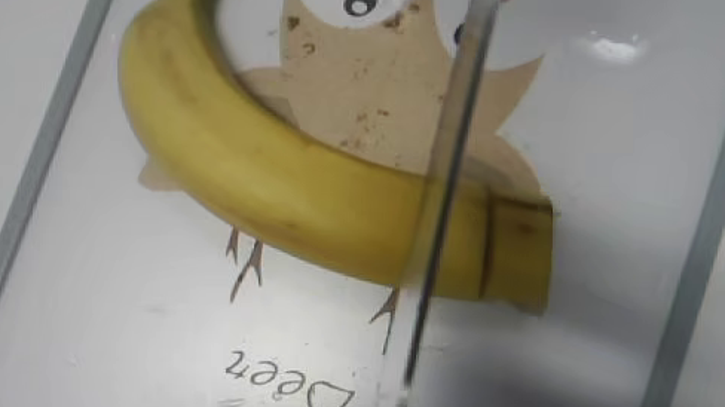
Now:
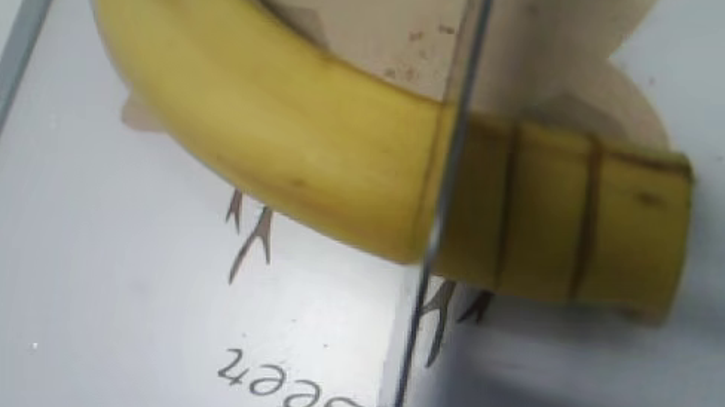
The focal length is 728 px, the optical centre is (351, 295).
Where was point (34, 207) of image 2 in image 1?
[68, 250]
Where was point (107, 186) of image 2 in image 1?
[128, 232]
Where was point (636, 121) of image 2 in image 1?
[516, 174]
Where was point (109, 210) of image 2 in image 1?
[130, 250]
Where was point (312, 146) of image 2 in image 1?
[301, 200]
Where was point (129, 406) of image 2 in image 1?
[155, 400]
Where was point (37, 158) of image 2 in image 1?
[69, 212]
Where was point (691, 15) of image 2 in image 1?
[548, 102]
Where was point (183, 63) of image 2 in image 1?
[204, 144]
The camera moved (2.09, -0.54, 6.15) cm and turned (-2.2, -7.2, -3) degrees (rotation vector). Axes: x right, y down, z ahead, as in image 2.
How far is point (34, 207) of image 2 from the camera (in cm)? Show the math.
Match in image 1: (68, 250)
Lens distortion: small
Without the rotation = (68, 250) rotated by (2.2, 7.2, 3) degrees = (171, 212)
Disparity in x = 171 - 34 = 137 px
Pixels from centre = 171 - 351 = -180 px
Depth = (focal length * move right - pixels from centre * move ahead) / disparity = (728 * 2.09 - (-180) * 6.15) / 137 = (1521.52 - (-1107)) / 137 = 2628.52 / 137 = 19.2 cm
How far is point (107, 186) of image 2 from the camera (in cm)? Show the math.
Match in image 1: (128, 232)
Lens distortion: small
Without the rotation = (128, 232) rotated by (2.2, 7.2, 3) degrees = (228, 197)
Disparity in x = 228 - 107 = 121 px
Pixels from centre = 228 - 351 = -123 px
Depth = (focal length * move right - pixels from centre * move ahead) / disparity = (728 * 2.09 - (-123) * 6.15) / 121 = (1521.52 - (-756.45)) / 121 = 2277.97 / 121 = 18.8 cm
